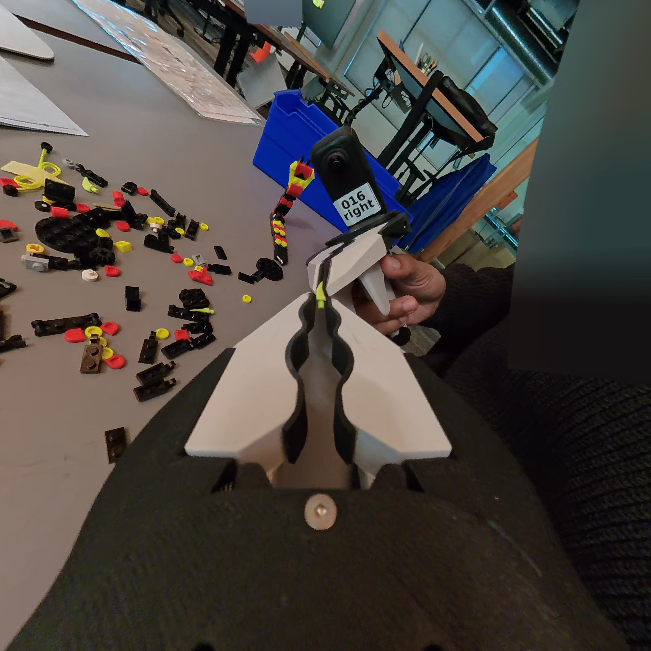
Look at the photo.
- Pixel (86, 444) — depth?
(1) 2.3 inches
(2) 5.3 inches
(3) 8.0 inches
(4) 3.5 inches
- (2) 5.3 inches
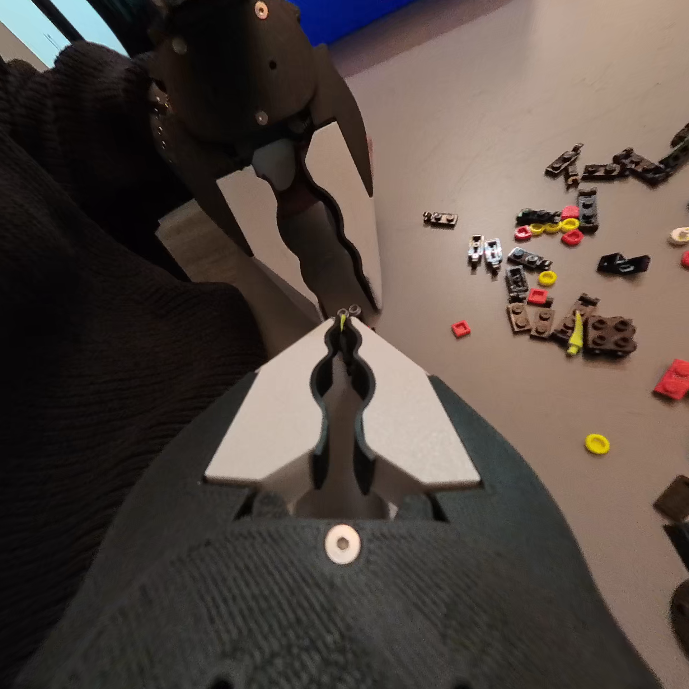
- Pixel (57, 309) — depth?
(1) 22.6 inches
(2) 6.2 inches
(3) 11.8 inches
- (2) 6.2 inches
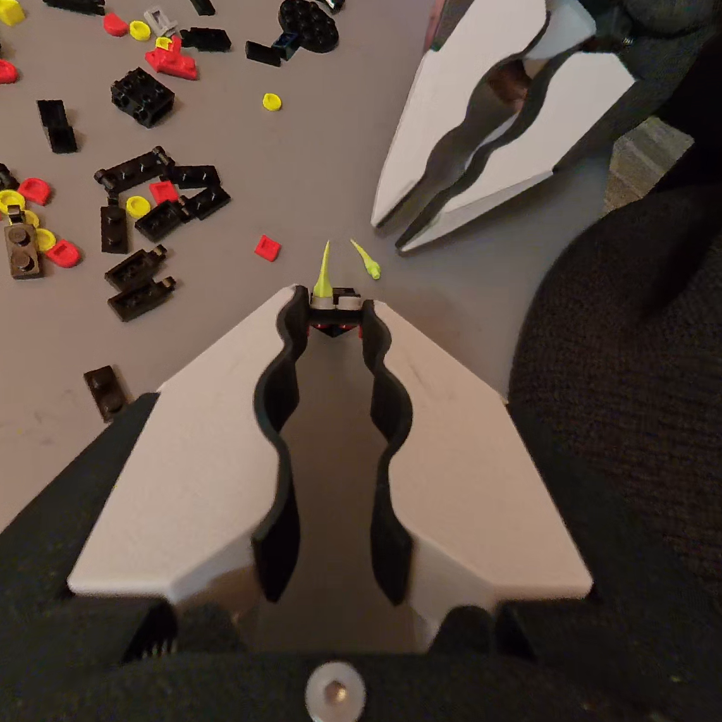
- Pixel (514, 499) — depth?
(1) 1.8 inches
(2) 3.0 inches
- (2) 3.0 inches
